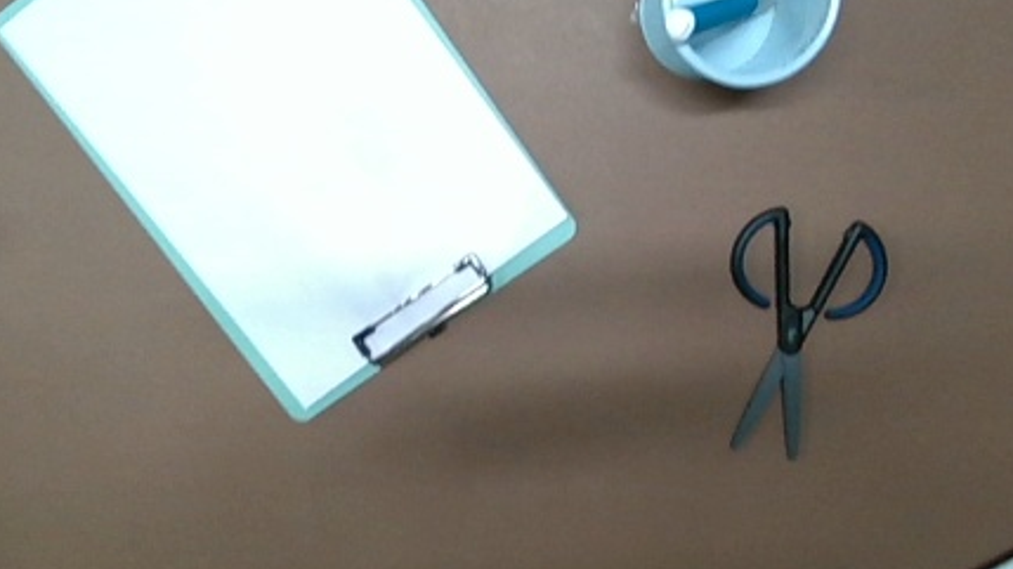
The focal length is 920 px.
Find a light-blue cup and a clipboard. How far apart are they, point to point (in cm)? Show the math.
Light-blue cup: pixel (737, 8), depth ≈ 50.9 cm
Clipboard: pixel (234, 48), depth ≈ 55.0 cm
Offset across the image ≈ 29.4 cm
Depth offset = 55.0 - 50.9 = 4.1 cm
Straight-line distance = √(offset across the image² + depth offset²) = √(29.4² + 4.1²) = 29.7 cm
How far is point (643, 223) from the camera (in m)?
0.571
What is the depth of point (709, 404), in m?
0.592
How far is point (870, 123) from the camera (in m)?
0.559
